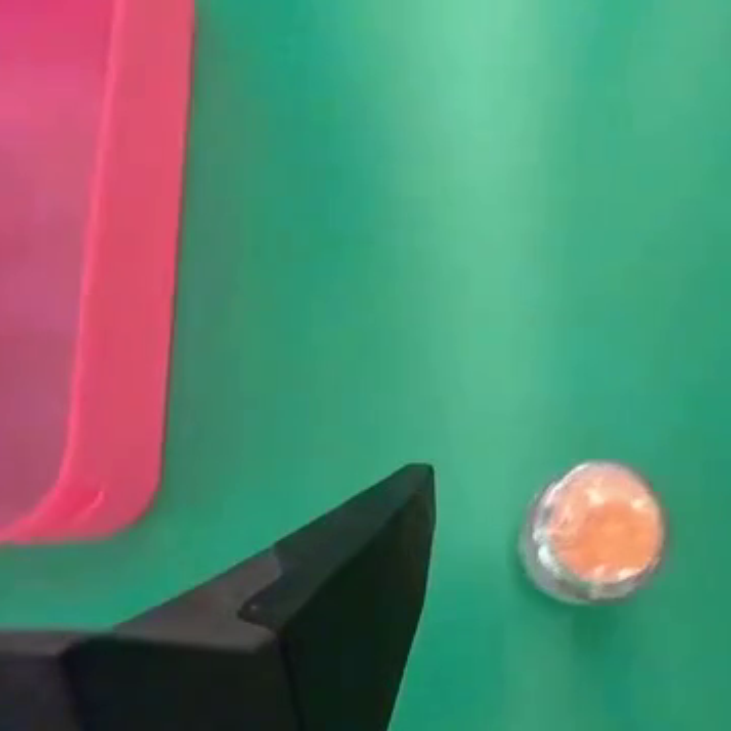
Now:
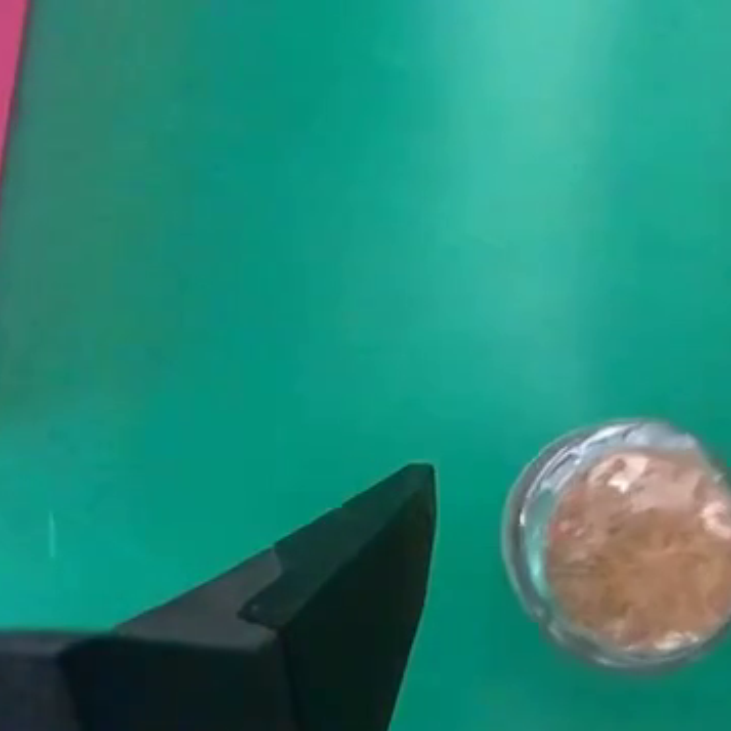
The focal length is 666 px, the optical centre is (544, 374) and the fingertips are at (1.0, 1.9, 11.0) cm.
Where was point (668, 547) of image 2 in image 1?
[618, 524]
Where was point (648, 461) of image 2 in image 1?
[602, 480]
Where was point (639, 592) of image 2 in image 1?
[603, 548]
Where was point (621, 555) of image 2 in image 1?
[592, 533]
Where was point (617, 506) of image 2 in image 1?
[587, 506]
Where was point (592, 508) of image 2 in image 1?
[574, 510]
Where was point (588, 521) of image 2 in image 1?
[572, 517]
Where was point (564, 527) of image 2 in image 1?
[560, 518]
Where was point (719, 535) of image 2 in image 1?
[645, 513]
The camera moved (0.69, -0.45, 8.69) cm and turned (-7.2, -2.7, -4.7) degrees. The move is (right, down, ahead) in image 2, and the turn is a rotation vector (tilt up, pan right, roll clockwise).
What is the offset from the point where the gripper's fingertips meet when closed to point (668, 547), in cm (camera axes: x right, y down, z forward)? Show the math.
In image 1: (618, 524)
Lens distortion: small
Without the rotation = (618, 524) rotated by (7.2, 2.7, 4.7) degrees = (639, 445)
Parallax in y = 445 − 547 = -102 px
Pixels from centre = 445 − 374 = 71 px
Depth = (focal length × move down − pixels from centre × move ahead) / parallax = (666 × (-0.45) − 71 × 8.69) / (-102) = (-299.7 − 616.99) / (-102) = -916.69 / (-102) = 9.0 cm
Right of the camera = (x − centre x) × depth / focal length = (668 − 544) × 9.0 / 666 = 1.7 cm
Down from the camera = (y − centre y) × depth / focal length = (547 − 374) × 9.0 / 666 = 2.3 cm
Offset = (right, down, depth) − fingertips = (1.7, 2.3, 9.0) − (1.0, 1.9, 11.0) = (0.7, 0.4, -2.0) cm
Between the fingers? yes
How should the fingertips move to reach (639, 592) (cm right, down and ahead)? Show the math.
In image 1: (603, 548)
Lens distortion: small
Without the rotation = (603, 548) rotated by (7.2, 2.7, 4.7) degrees = (622, 467)
Parallax in y = 467 − 592 = -125 px
Pixels from centre = 467 − 374 = 93 px
Depth = (focal length × move down − pixels from centre × move ahead) / parallax = (666 × (-0.45) − 93 × 8.69) / (-125) = (-299.7 − 808.17) / (-125) = -1107.87 / (-125) = 8.9 cm
Right of the camera = (x − centre x) × depth / focal length = (639 − 544) × 8.9 / 666 = 1.3 cm
Down from the camera = (y − centre y) × depth / focal length = (592 − 374) × 8.9 / 666 = 2.9 cm
Offset = (right, down, depth) − fingertips = (1.3, 2.9, 8.9) − (1.0, 1.9, 11.0) = (0.3, 1.0, -2.1) cm
Between the fingers? yes
